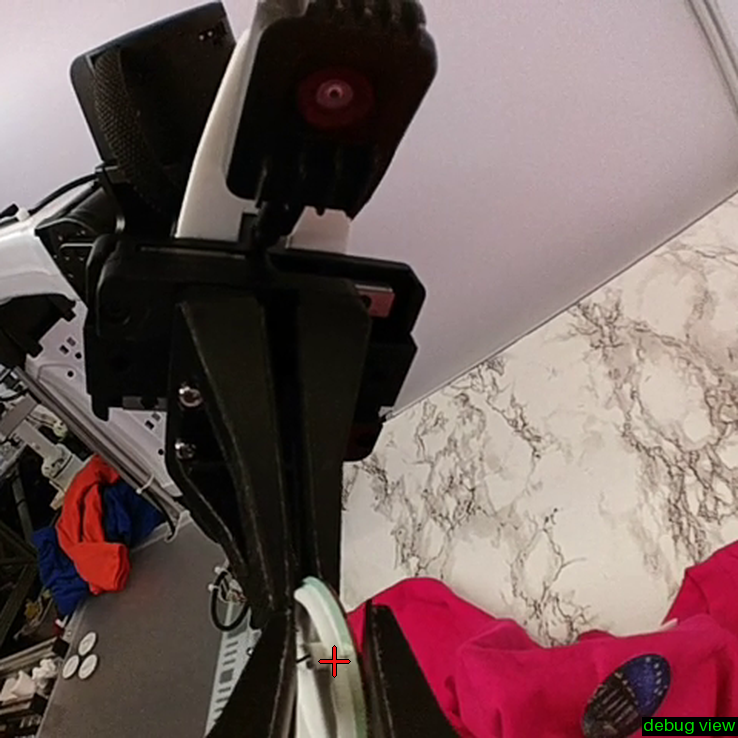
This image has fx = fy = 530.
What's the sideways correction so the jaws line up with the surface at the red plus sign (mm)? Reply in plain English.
2 millimetres to the right or so.
